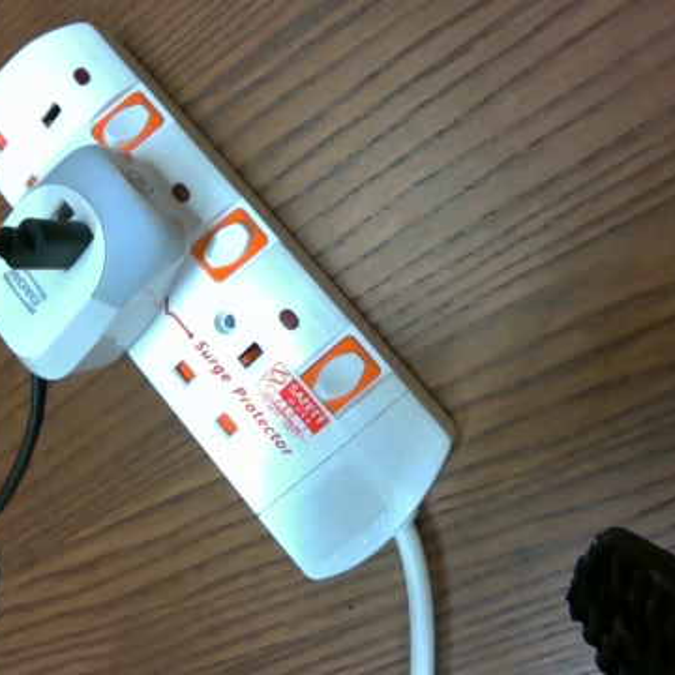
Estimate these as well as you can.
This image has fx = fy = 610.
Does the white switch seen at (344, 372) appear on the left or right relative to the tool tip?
Right, I think.
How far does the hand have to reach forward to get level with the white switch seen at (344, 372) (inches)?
Close to 3.7 inches.
